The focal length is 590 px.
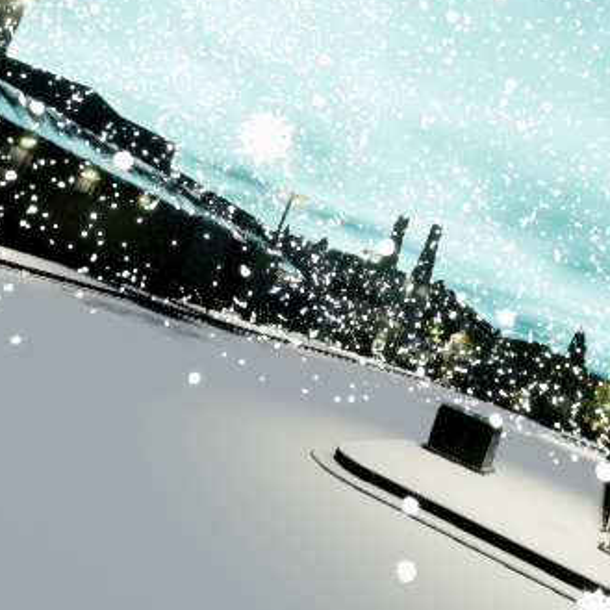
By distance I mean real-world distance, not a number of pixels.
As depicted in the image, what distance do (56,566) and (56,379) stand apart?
531 centimetres

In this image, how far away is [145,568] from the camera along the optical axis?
4776 mm

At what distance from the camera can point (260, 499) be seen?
7.29 metres

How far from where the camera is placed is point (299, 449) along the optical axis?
34.9ft

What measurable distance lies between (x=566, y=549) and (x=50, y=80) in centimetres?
3611

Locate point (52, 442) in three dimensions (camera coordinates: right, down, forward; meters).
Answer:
(-2.59, 1.37, 6.65)

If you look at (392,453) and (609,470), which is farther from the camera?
(392,453)

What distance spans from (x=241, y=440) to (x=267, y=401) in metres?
4.62

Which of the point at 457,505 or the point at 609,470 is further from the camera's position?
the point at 457,505

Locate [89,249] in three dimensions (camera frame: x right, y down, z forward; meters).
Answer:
(-10.15, -2.85, 29.00)

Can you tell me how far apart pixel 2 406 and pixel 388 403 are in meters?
19.6

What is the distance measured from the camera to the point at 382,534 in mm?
7677

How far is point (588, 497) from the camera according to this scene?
1668cm

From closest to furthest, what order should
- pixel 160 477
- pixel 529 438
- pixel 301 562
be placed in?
pixel 301 562, pixel 160 477, pixel 529 438

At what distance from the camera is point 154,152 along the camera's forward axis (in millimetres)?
43203

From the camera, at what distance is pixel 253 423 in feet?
37.1

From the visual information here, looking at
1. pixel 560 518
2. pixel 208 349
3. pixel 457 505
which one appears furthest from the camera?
pixel 208 349

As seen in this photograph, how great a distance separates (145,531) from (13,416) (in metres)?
2.57

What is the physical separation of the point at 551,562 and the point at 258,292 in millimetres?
24740

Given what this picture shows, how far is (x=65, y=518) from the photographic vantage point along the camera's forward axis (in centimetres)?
508

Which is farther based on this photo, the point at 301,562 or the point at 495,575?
the point at 495,575

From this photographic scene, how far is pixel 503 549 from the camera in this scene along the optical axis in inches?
343

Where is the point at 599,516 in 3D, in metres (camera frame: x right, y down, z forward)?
(6.86, 4.77, 14.04)
